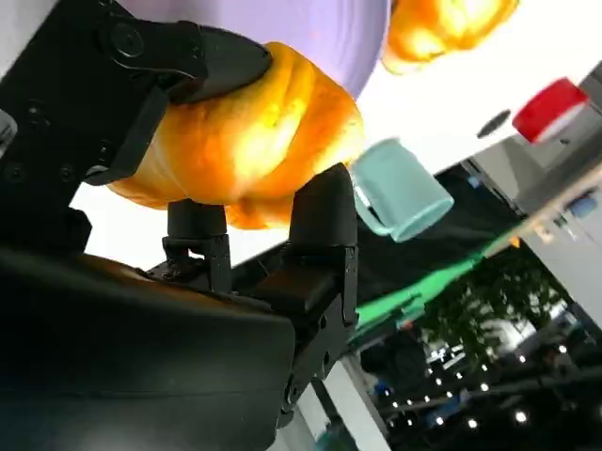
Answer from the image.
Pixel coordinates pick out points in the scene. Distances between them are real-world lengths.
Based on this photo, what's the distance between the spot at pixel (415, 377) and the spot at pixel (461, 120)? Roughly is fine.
Around 3167 millimetres, point to point.
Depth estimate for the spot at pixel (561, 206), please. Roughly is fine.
Around 1949 millimetres.
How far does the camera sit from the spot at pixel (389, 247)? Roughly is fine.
883 millimetres or so.
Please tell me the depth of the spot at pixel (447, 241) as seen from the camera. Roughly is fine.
It's 940 millimetres away.
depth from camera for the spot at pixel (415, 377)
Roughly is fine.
Depth: 3187 millimetres.
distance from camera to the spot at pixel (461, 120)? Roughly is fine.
Roughly 472 millimetres.
